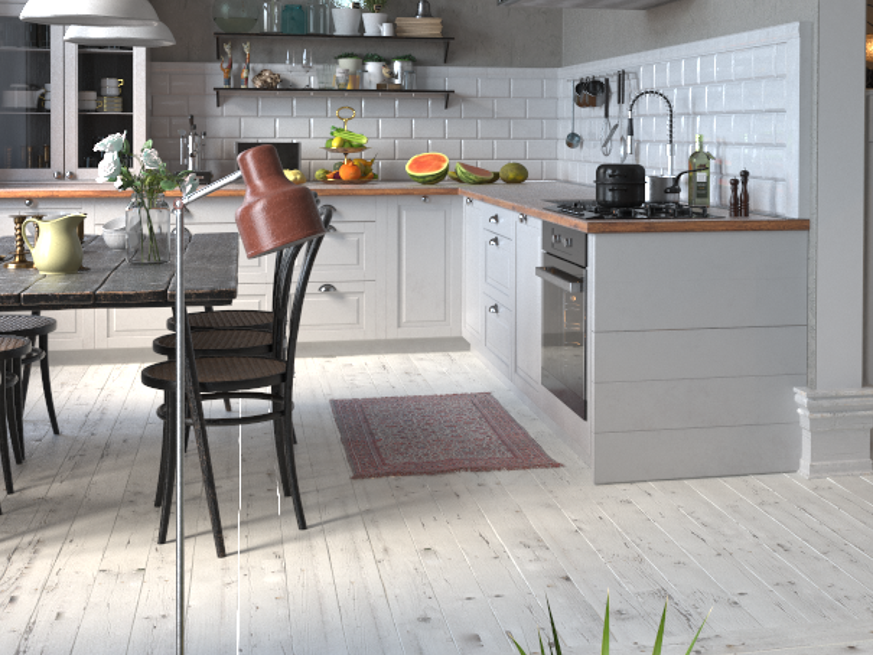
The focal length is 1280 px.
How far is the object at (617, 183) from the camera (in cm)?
438.6
